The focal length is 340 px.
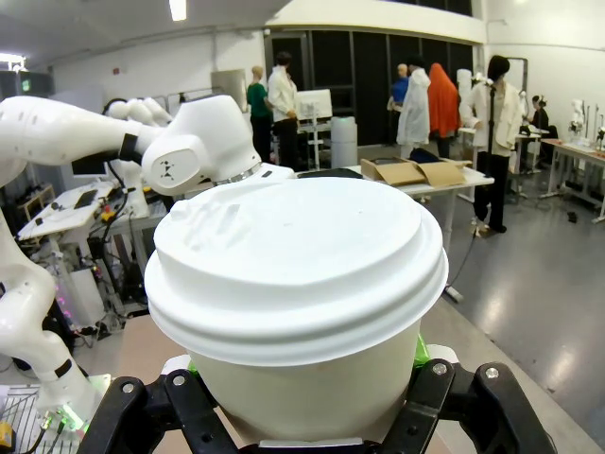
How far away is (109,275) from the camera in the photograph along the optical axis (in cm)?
212.0

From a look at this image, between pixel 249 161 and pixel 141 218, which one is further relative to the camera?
pixel 141 218

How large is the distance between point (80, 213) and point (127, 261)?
0.567m

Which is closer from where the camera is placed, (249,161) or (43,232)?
(249,161)

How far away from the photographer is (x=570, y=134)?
3572 millimetres

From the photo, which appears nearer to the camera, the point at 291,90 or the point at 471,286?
the point at 471,286

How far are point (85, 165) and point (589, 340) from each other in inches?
164.48

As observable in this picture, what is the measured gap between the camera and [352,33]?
598.0cm

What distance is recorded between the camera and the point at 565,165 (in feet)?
13.731

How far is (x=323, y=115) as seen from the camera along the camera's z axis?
5029 millimetres

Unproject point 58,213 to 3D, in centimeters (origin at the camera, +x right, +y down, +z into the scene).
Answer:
(-175.9, -15.4, 205.0)

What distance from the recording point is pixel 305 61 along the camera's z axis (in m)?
5.975

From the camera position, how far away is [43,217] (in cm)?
199.5

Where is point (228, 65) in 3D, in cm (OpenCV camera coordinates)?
(-133.1, -303.4, 560.8)

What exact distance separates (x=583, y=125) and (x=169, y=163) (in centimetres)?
532.3

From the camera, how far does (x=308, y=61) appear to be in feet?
19.642

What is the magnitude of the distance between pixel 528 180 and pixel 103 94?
7.425 metres
